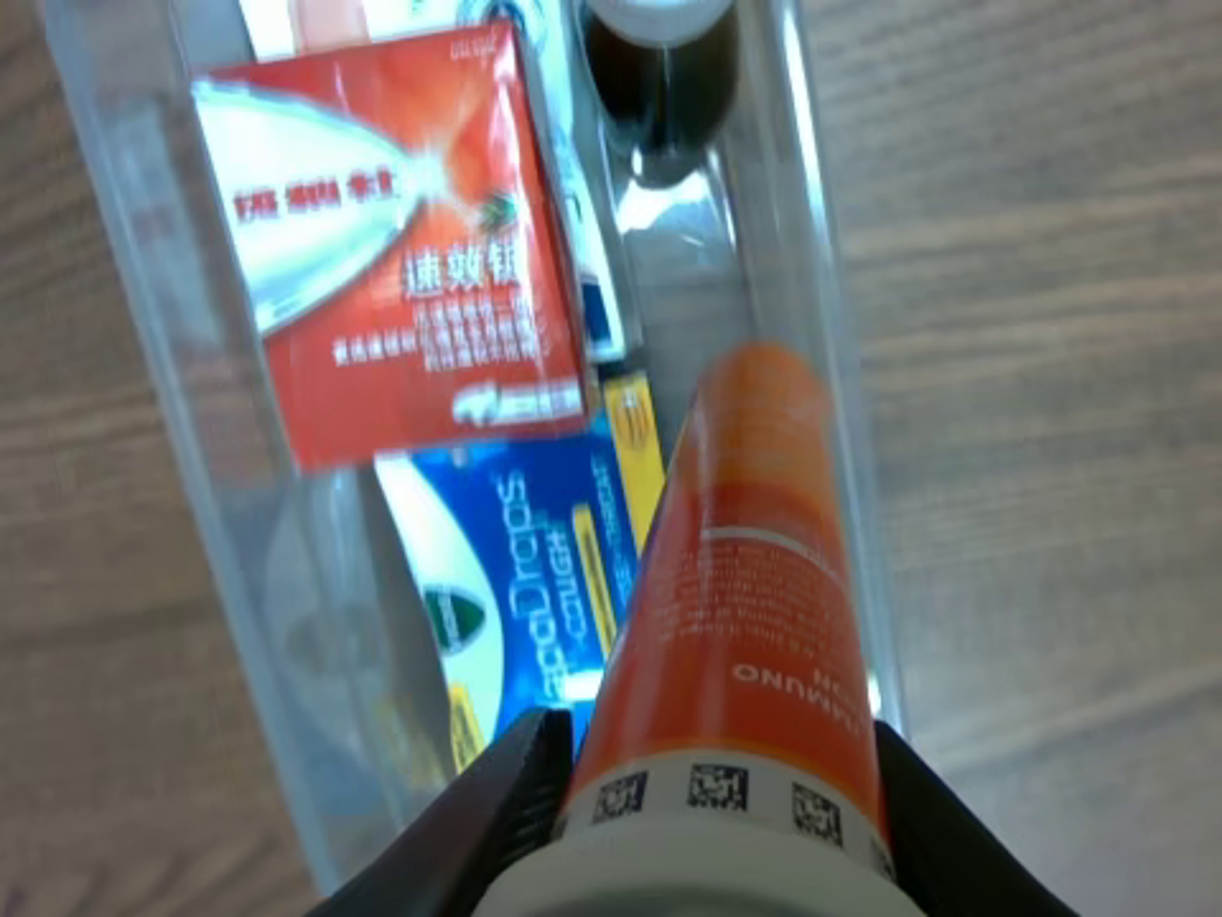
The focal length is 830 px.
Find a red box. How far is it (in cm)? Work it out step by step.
Location: (372, 138)
Edge pixels: (247, 285), (556, 213)
Apparent size = sqrt((556 - 247)^2 + (285 - 213)^2) = 317 px
True size: about 7.0 cm
Distance from the camera = focal length * true size / apparent size = 830 * 7.0 / 317 = 18.3 cm
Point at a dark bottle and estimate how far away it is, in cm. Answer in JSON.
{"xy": [660, 42], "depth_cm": 14.7}
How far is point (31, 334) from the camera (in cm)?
25.4
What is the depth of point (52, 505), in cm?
26.6
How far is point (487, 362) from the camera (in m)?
0.184
